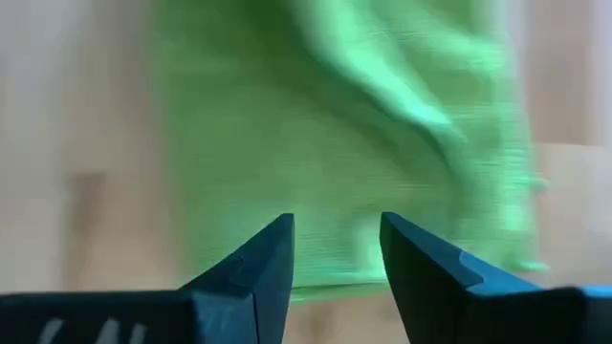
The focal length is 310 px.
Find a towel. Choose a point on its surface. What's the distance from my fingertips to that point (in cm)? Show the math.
Where the fingertips would meet: at (338, 226), depth ≈ 10.9 cm
Towel: at (342, 118), depth ≈ 15.4 cm
Ahead = object depth - fingertip depth = 15.4 - 10.9 = 4.5 cm
Right of the fingertips ≈ 0.6 cm
Down from the fingertips ≈ -4.6 cm
Distance = √(ahead² + right² + down²) = √(4.5² + 0.6² + (-4.6)²) = 6.5 cm
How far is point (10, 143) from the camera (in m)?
0.151
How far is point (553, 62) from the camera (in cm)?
15.6
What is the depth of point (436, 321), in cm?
6.9
